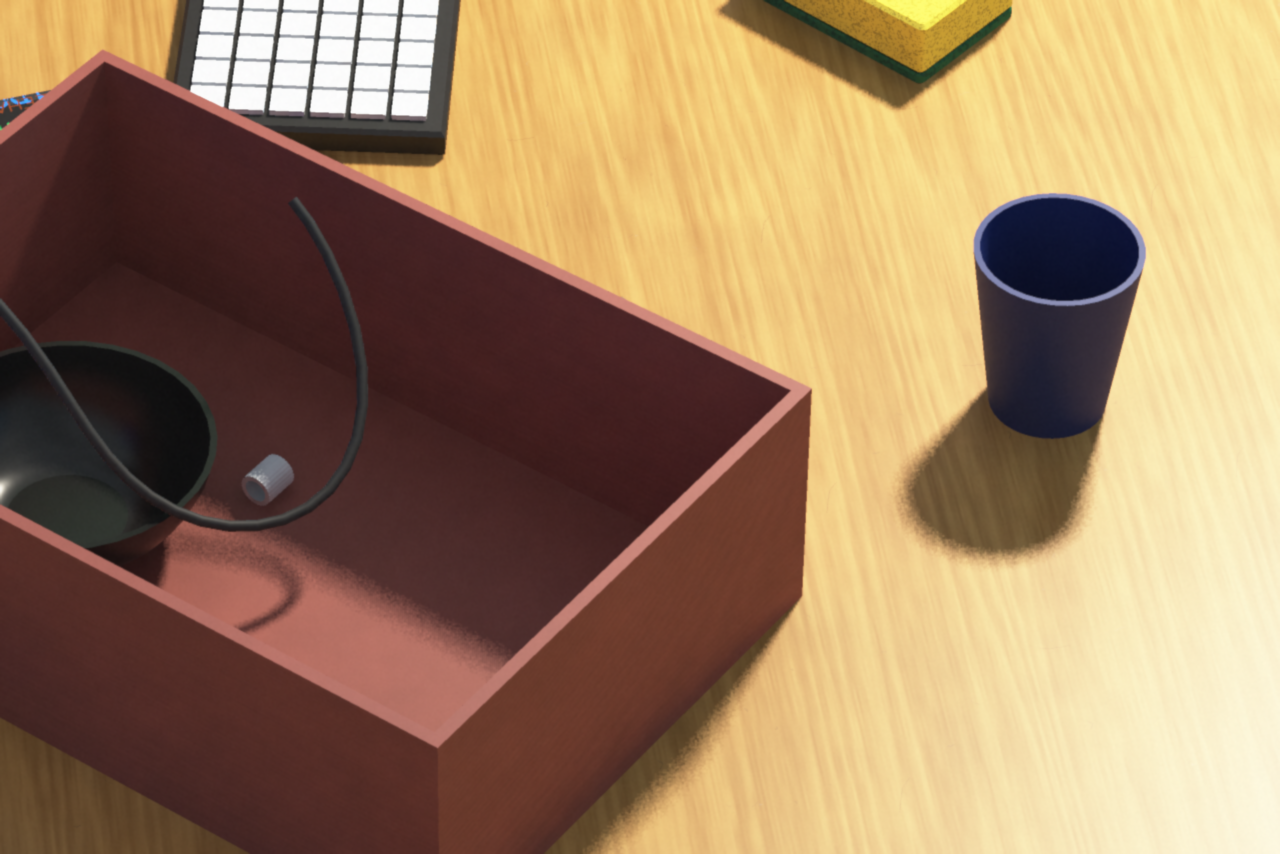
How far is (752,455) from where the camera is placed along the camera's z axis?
2.43 metres

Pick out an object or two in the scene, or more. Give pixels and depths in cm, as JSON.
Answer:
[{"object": "cup", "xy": [1054, 308], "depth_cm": 254.5}]

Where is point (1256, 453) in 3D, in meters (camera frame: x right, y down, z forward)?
(0.273, 0.012, 2.605)

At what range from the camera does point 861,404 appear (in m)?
2.62

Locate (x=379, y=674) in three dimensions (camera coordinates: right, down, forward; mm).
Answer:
(-110, 105, 2490)

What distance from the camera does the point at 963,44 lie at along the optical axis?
280.8 centimetres

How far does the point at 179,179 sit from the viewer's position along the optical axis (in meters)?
2.62

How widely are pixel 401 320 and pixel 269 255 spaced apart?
0.07 m

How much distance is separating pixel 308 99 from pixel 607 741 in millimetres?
457

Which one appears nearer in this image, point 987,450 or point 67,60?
point 987,450

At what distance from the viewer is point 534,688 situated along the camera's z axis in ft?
7.70

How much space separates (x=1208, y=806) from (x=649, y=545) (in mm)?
264

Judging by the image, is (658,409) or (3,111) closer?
(658,409)

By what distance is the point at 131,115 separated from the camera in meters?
2.62

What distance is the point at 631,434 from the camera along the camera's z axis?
2532mm

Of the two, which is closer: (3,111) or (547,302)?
(547,302)

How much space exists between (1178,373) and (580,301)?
30.4cm

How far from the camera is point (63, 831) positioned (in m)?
2.42
